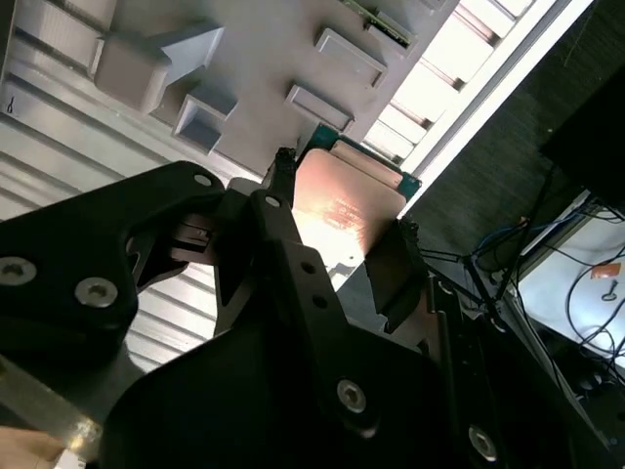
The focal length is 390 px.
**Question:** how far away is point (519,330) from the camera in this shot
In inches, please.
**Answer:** 42.7

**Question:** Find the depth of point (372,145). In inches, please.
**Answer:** 13.7

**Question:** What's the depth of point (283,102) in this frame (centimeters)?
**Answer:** 32.3

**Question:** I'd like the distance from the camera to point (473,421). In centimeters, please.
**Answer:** 7.0

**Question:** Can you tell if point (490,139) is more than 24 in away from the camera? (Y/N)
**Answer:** Y.

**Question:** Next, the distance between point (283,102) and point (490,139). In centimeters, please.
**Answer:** 107.5

